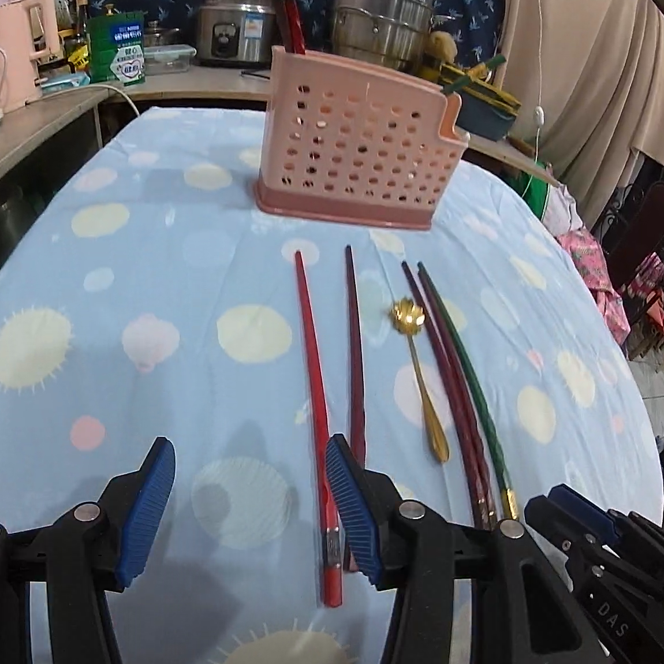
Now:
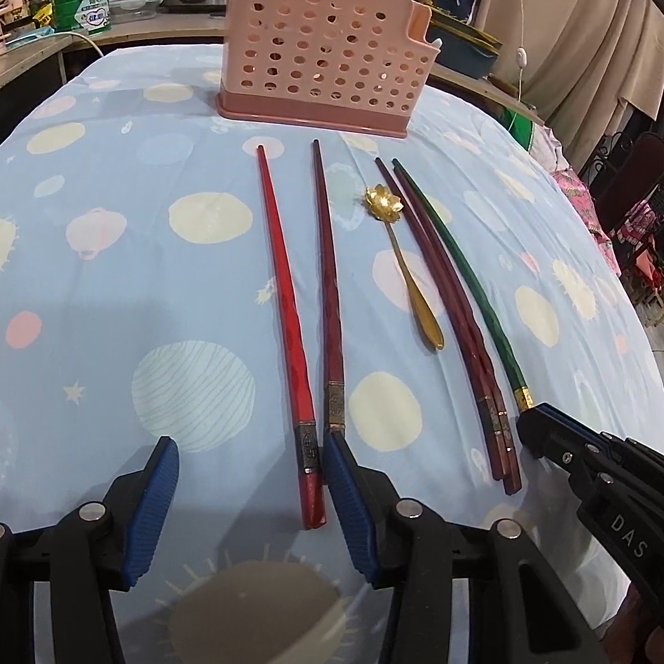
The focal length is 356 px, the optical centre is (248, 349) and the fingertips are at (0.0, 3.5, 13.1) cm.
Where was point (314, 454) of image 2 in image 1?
[337, 553]
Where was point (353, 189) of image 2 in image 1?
[380, 300]
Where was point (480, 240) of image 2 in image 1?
[490, 343]
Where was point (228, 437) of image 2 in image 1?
[269, 539]
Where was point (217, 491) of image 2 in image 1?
[259, 580]
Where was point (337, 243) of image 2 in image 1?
[365, 362]
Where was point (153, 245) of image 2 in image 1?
[204, 361]
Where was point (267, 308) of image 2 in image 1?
[303, 428]
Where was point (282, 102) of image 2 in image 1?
[318, 199]
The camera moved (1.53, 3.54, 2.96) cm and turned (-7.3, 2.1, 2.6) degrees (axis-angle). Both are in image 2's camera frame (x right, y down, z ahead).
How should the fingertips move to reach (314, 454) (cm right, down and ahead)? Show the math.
In image 1: (337, 553)
Lens distortion: too large to triangulate
Depth by eye ≈ 12.6 cm
Right of the camera ≈ 2.5 cm
Down from the camera ≈ 3.9 cm
Offset = (right, down, depth) − fingertips = (2.5, 3.9, 12.6) − (0.0, 3.5, 13.1) = (2.5, 0.4, -0.5) cm
Between the fingers? maybe
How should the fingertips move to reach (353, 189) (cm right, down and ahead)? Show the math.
In image 1: (380, 300)
Lens distortion: too large to triangulate
Depth by eye ≈ 21.5 cm
Right of the camera ≈ 7.1 cm
Down from the camera ≈ -10.7 cm
Offset = (right, down, depth) − fingertips = (7.1, -10.7, 21.5) − (0.0, 3.5, 13.1) = (7.1, -14.2, 8.4) cm
Between the fingers? no
